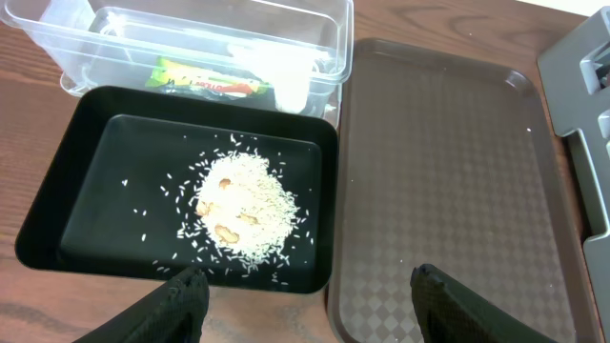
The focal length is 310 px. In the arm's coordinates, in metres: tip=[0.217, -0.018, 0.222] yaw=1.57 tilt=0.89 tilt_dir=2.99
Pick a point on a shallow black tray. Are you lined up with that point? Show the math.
Shallow black tray: at (138, 136)
Where the gripper would land, going straight down: (263, 299)
Error right in the image: about -0.150 m
Error up in the image: about 0.166 m
Image right, in the arm's axes = (cos(yaw), sin(yaw)) = (cos(1.57), sin(1.57)) = (0.001, 1.000)
Image up, in the arm's axes = (-sin(yaw), cos(yaw)) = (-1.000, 0.001)
Move = error right * image right + error up * image up = -0.150 * (0.001, 1.000) + 0.166 * (-1.000, 0.001) = (-0.166, -0.150) m
New position = tip + move = (0.217, -0.018) + (-0.166, -0.150) = (0.051, -0.168) m
Distance to move = sqrt((-0.166)^2 + (-0.150)^2) = 0.224 m
Lined up (within 0.02 m)? 0.224 >= 0.02, so no
